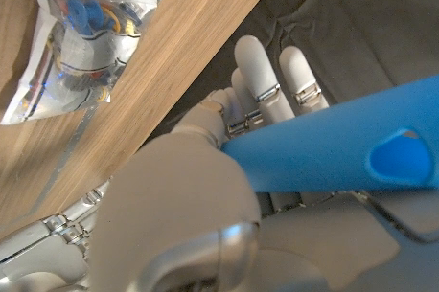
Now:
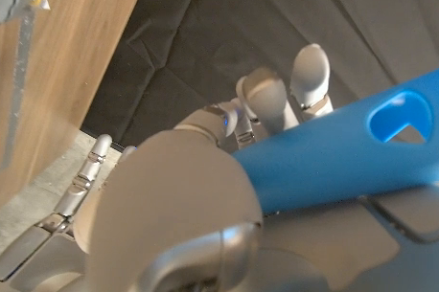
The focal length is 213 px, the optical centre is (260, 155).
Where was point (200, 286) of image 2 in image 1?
on the gripper
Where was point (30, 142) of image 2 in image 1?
[61, 193]
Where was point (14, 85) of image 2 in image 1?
[67, 148]
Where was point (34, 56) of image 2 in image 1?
[89, 129]
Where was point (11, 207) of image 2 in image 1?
hidden
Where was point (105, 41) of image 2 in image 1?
[149, 121]
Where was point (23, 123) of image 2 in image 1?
[62, 177]
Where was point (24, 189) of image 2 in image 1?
hidden
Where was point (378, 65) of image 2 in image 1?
hidden
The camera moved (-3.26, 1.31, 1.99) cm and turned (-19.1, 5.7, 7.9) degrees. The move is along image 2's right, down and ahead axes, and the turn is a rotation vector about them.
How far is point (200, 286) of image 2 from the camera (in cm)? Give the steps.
Match in image 1: it moves with the camera, so can't triangulate
Estimated depth ~ 5.1 cm
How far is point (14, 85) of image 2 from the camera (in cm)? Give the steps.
Match in image 1: (67, 148)
Lens distortion: small, but non-square pixels can throw off triangulation
Estimated depth ~ 29.6 cm
